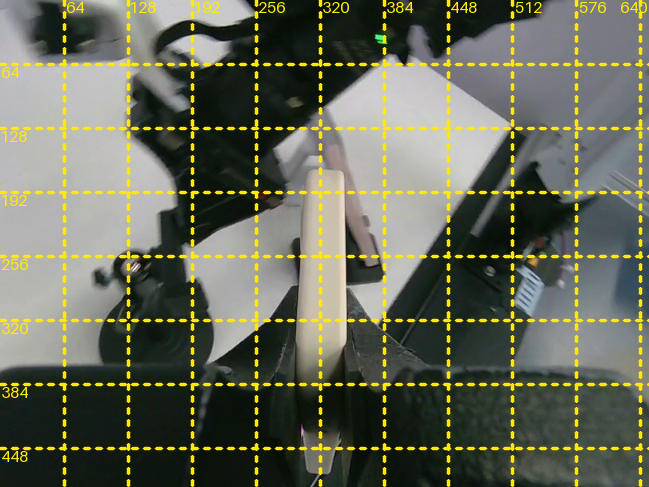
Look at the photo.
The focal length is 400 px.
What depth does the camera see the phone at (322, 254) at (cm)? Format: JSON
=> {"answer_cm": 10.6}
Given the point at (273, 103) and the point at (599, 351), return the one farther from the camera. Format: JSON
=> {"answer": "point at (599, 351)"}
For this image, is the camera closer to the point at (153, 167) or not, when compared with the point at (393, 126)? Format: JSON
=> {"answer": true}
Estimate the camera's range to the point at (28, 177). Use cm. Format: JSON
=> {"answer_cm": 46.0}
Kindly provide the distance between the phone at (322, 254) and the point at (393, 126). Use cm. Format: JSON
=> {"answer_cm": 59.6}
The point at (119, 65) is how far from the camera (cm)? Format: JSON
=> {"answer_cm": 56.9}
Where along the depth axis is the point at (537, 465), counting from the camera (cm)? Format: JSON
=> {"answer_cm": 2.9}
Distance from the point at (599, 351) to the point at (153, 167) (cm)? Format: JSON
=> {"answer_cm": 65.2}
